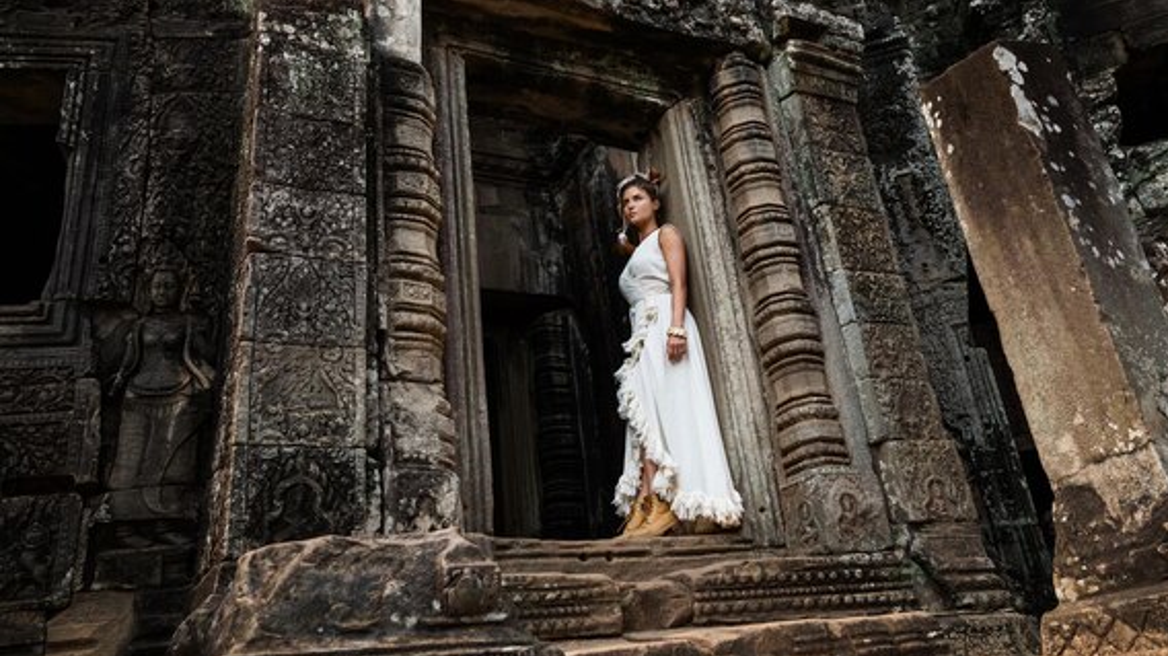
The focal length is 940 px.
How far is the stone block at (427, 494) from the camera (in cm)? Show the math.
Opposite edges: (385, 497), (460, 497)
Actual size ~ 29.9 cm
Size in the image = 460 - 385 = 75 px
Distance = focal length * actual size / size in the image = 940 * 29.9 / 75 = 374.7 cm
